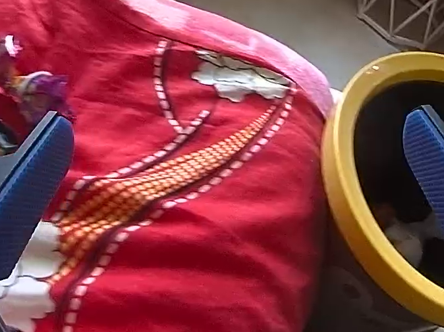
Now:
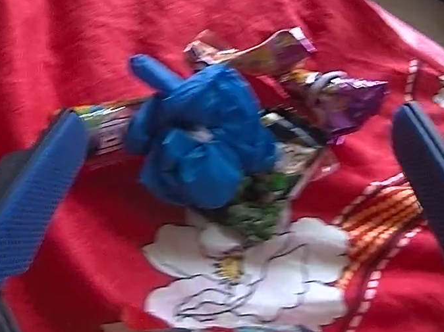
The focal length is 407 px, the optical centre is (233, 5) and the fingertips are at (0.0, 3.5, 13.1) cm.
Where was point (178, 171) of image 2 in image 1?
out of view
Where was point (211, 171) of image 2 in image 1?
out of view
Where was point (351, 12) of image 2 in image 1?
[90, 7]
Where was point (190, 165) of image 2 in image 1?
out of view
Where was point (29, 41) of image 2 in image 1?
out of view
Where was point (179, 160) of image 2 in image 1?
out of view
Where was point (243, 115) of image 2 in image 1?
out of view
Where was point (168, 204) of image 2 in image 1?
out of view
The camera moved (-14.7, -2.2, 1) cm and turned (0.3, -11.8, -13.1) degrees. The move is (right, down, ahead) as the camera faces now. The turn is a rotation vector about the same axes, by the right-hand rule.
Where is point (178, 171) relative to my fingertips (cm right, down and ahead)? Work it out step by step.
Match in image 1: out of view, so can't triangulate
Depth by eye ≈ 17.3 cm
Right of the camera ≈ -2.5 cm
Down from the camera ≈ 7.6 cm
From the fingertips = (right, down, depth) - fingertips = (-2.5, 7.6, 17.3) - (0.0, 3.5, 13.1) = (-2.5, 4.1, 4.2) cm
Is that point where the fingertips would close? no
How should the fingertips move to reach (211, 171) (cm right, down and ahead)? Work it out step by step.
Match in image 1: out of view, so can't triangulate
Depth by eye ≈ 17.7 cm
Right of the camera ≈ -1.0 cm
Down from the camera ≈ 7.7 cm
From the fingertips = (right, down, depth) - fingertips = (-1.0, 7.7, 17.7) - (0.0, 3.5, 13.1) = (-1.0, 4.2, 4.6) cm
Is that point where the fingertips would close? no
